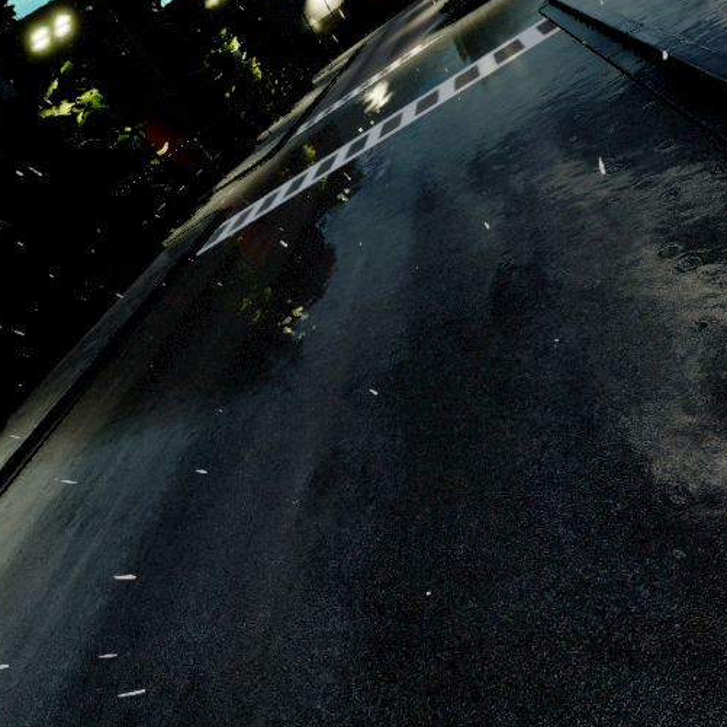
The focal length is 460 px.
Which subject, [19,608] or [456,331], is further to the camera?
[19,608]

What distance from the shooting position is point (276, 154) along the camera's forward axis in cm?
2873

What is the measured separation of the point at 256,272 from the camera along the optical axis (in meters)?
12.4

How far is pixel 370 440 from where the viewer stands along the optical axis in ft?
16.3

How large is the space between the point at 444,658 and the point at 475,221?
243 inches

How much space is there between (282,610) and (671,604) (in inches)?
119

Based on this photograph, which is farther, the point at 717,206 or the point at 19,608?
the point at 19,608

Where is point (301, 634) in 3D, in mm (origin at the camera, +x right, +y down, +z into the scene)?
(-496, 2210, 3736)

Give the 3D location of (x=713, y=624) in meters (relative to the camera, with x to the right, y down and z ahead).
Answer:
(1.86, 1.39, 2.28)

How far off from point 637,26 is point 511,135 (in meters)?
2.93

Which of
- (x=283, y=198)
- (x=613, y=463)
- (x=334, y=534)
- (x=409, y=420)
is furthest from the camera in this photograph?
(x=283, y=198)

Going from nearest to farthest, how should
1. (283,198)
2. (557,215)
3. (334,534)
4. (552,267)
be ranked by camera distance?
1. (334,534)
2. (552,267)
3. (557,215)
4. (283,198)

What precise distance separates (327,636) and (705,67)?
813cm

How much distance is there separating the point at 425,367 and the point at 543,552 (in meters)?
2.63

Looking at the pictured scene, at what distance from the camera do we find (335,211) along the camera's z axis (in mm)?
12319

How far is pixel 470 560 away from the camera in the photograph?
333 centimetres

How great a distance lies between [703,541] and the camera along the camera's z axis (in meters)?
2.56

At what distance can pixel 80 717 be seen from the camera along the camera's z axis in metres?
4.52

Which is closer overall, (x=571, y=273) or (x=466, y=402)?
(x=466, y=402)

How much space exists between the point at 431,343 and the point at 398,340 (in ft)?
2.00

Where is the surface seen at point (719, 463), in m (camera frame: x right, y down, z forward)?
(2.30, 0.65, 2.81)

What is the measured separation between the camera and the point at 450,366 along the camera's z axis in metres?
5.09

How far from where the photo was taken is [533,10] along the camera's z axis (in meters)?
16.7
